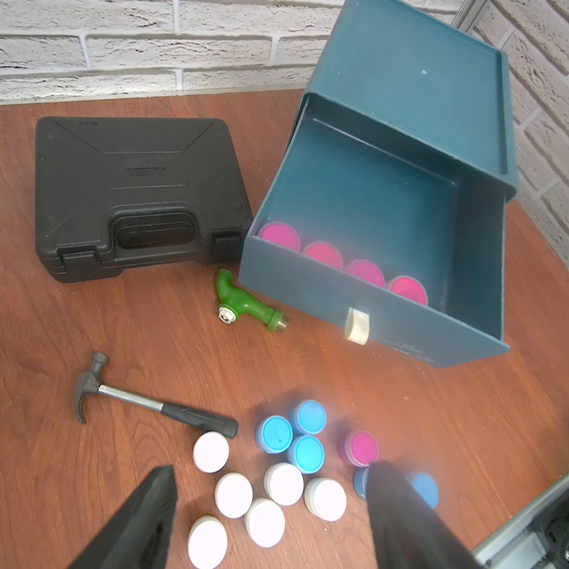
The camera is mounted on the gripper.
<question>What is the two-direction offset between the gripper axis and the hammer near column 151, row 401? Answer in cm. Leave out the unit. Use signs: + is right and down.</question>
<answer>[-12.8, 15.7]</answer>
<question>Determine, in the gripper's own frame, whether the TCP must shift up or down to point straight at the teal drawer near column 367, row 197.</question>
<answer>up</answer>
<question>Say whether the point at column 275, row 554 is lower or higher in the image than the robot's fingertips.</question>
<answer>Lower</answer>
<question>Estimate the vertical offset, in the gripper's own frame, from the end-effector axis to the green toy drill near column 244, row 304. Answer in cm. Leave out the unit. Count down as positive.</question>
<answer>9.8</answer>
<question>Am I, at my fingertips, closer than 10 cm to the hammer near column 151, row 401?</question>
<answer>No</answer>
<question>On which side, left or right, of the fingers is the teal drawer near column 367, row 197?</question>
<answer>right</answer>
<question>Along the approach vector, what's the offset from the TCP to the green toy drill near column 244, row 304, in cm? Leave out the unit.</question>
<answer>27.6</answer>
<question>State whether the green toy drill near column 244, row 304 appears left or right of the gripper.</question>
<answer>left</answer>
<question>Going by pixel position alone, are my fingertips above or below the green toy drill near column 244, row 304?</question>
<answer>Below</answer>
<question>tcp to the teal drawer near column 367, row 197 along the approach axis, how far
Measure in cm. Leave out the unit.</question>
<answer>26.0</answer>
